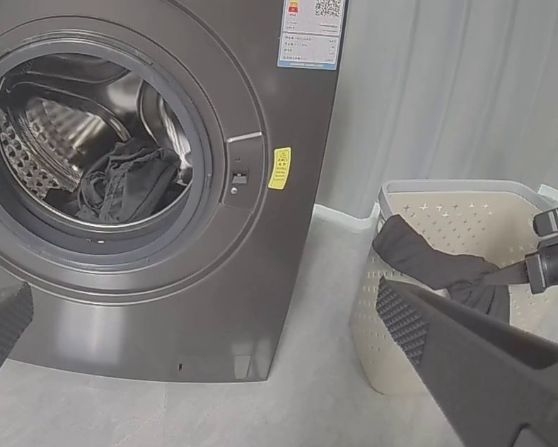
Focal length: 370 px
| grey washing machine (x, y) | (114, 99) |
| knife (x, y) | no knife visible |
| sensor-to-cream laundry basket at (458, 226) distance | 82.8 cm |
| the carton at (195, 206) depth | not in this picture |
